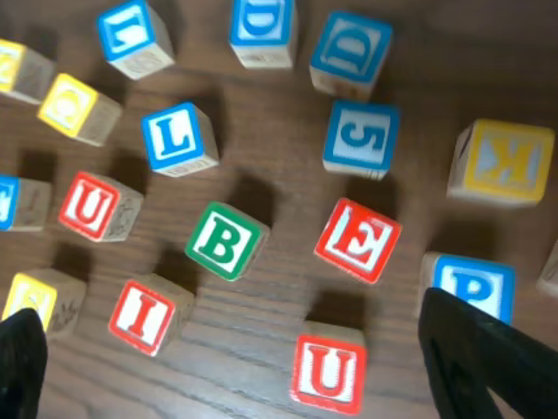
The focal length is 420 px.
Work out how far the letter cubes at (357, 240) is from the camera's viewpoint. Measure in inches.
~7.5 in
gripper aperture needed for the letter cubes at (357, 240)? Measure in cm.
~3.0 cm
